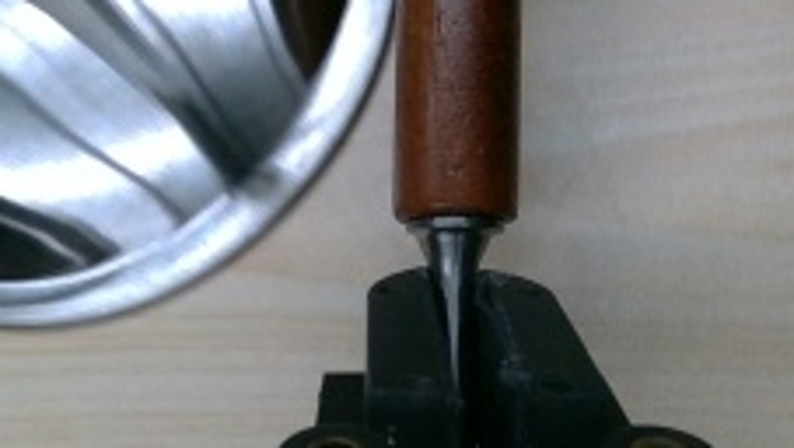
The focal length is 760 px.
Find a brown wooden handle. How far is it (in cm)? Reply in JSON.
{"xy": [442, 68], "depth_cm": 9.2}
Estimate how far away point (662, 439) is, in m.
0.075
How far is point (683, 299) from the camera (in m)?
0.138
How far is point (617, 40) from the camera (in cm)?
14.8
